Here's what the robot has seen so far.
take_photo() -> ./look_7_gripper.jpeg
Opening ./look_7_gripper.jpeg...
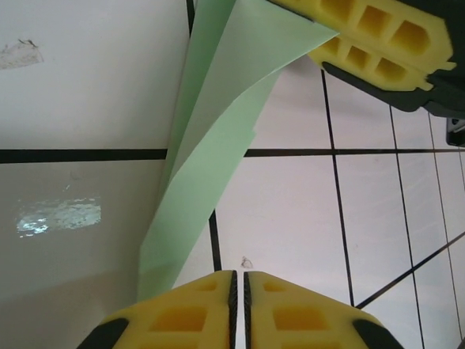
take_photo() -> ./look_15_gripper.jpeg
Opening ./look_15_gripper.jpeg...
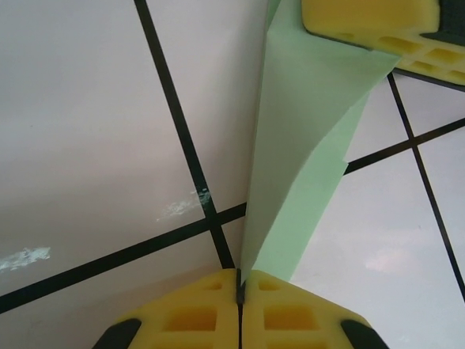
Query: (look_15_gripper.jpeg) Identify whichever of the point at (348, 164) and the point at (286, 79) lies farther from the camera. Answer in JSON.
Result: {"estimate": "point at (348, 164)"}
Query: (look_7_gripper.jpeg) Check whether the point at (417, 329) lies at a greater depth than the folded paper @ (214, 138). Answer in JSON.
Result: {"estimate": true}
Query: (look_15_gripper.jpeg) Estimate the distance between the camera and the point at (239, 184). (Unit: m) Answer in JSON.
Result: {"estimate_m": 0.104}
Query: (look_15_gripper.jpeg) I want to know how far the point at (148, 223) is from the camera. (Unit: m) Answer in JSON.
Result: {"estimate_m": 0.092}
